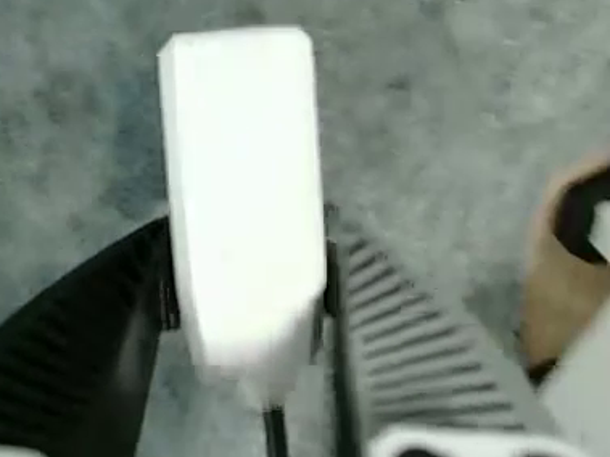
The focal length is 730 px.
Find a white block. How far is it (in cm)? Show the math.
Pixel: (237, 150)
Endpoints: (172, 223), (323, 213)
Size in the image = √((323 − 172)² + (223 − 213)²) = 151 px
Real size ≈ 2.3 cm
Distance = focal length × real size ÷ size in the image = 730 × 2.3 ÷ 151 = 11.1 cm
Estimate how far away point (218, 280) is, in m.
0.11
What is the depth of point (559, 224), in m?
0.15
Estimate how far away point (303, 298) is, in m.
0.11
